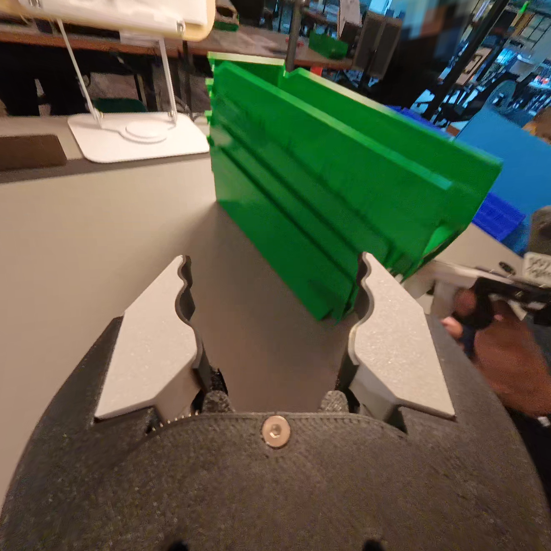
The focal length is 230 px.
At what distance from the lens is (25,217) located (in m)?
0.292

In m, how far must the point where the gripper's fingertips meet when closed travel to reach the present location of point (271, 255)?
0.165

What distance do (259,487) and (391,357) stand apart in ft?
0.162

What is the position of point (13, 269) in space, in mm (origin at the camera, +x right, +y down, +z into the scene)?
(-285, -7, 252)

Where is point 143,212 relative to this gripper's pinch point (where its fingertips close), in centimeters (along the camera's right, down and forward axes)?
(-19.6, -7.6, 18.9)

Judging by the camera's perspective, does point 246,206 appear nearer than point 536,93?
Yes

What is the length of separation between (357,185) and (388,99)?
2354mm

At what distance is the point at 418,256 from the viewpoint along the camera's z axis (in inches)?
6.36

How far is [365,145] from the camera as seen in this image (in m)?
0.153

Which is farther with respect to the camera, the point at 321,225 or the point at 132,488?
the point at 321,225

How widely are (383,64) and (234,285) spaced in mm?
2040

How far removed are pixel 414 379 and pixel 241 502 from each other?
0.052 metres

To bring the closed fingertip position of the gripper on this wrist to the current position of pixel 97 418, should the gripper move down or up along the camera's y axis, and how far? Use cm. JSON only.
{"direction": "down", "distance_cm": 5.1}

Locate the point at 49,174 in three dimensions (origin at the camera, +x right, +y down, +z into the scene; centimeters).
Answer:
(-33.6, -15.0, 34.4)

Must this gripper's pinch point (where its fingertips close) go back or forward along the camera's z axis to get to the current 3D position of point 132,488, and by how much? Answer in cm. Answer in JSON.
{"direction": "back", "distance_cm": 11.0}

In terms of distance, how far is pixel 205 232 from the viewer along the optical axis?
13.62 inches

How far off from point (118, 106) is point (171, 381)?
7.665 feet

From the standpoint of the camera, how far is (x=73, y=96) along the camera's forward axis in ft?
5.250

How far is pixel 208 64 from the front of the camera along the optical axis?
1450mm

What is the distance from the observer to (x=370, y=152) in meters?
0.153

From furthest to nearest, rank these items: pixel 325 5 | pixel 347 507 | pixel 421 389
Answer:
1. pixel 325 5
2. pixel 421 389
3. pixel 347 507

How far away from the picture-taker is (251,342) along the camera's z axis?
0.862 feet

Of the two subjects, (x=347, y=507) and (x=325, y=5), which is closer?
(x=347, y=507)

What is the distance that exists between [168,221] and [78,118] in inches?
12.64

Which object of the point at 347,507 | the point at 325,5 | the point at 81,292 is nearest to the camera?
the point at 347,507

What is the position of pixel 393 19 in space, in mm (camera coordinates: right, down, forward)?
(690, -1501, 1357)

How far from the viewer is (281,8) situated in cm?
355.2
